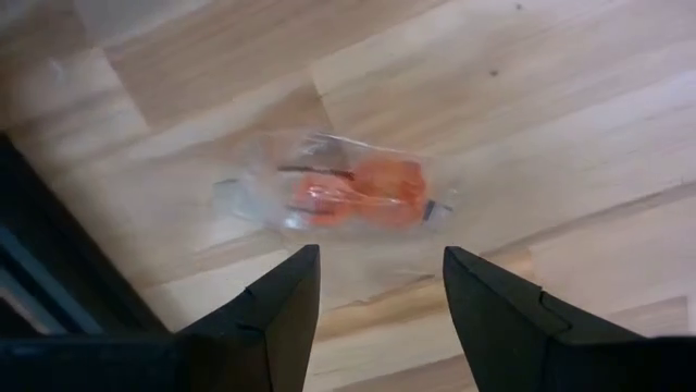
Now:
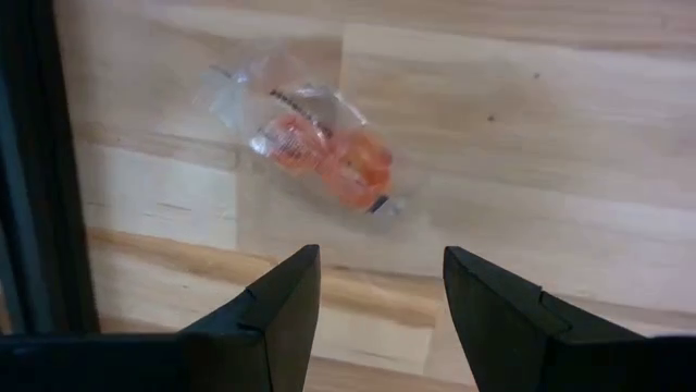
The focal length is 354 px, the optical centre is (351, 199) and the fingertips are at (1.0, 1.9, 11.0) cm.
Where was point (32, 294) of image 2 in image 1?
out of view
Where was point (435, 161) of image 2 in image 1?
[460, 144]
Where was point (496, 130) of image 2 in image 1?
[504, 80]
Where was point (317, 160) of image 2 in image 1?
[352, 206]
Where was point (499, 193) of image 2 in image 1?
[539, 137]
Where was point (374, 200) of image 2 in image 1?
[424, 210]
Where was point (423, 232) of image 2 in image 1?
[484, 211]
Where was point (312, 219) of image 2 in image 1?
[375, 253]
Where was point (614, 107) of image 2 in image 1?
out of view
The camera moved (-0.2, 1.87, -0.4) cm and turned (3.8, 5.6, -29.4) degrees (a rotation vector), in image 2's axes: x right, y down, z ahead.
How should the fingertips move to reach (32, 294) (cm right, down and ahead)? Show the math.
Match in image 1: out of view, so can't triangulate
Depth ≈ 14.0 cm
Right of the camera ≈ -12.8 cm
Down from the camera ≈ 3.8 cm
From the fingertips = (right, down, depth) - fingertips = (-12.8, 3.8, 14.0) - (1.0, 1.9, 11.0) = (-13.8, 1.9, 3.0) cm
Between the fingers? no
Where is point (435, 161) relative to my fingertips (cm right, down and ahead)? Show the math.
Match in image 1: (460, 144)
Lens distortion: small
Corrected for the turn = (460, 144) rotated by (-3.8, -5.6, 29.4) degrees = (431, 218)
Parallax in y = 218 - 161 = 57 px
Pixels from centre = 218 - 199 = 19 px
Depth = (focal length × move down - pixels from centre × move ahead) / parallax = (354 × 1.87 - 19 × (-0.4)) / 57 = (661.98 - (-7.6)) / 57 = 669.58 / 57 = 11.7 cm
Right of the camera = (x - centre x) × depth / focal length = (435 - 351) × 11.7 / 354 = 2.8 cm
Down from the camera = (y - centre y) × depth / focal length = (161 - 199) × 11.7 / 354 = -1.3 cm
From the fingertips = (right, down, depth) - fingertips = (2.8, -1.3, 11.7) - (1.0, 1.9, 11.0) = (1.8, -3.2, 0.7) cm
Between the fingers? no
